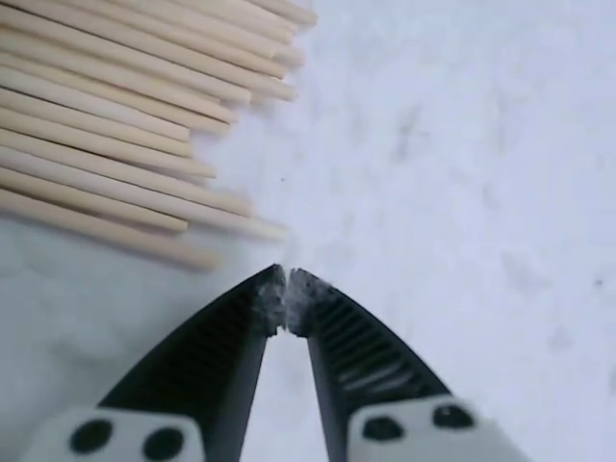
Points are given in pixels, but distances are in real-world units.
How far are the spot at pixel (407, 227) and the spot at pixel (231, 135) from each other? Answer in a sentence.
My estimate is 75 mm.
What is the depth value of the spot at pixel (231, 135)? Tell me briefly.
Roughly 155 mm.
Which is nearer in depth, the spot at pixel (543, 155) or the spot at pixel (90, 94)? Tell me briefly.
Going with the spot at pixel (90, 94).
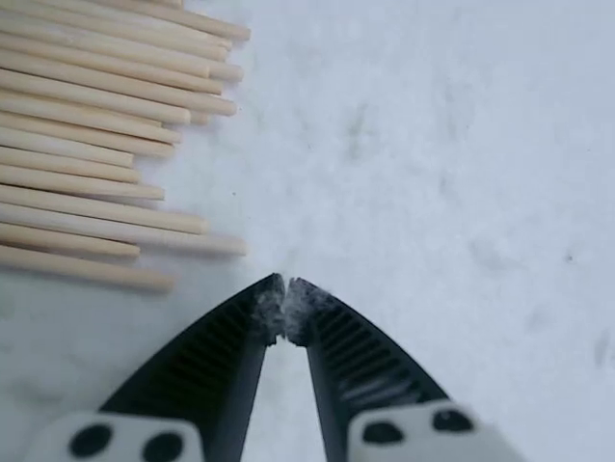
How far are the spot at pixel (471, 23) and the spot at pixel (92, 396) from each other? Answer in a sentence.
My estimate is 217 mm.
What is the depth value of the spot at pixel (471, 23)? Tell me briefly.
Roughly 203 mm.
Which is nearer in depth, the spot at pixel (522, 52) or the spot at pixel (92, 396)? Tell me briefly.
Going with the spot at pixel (92, 396).
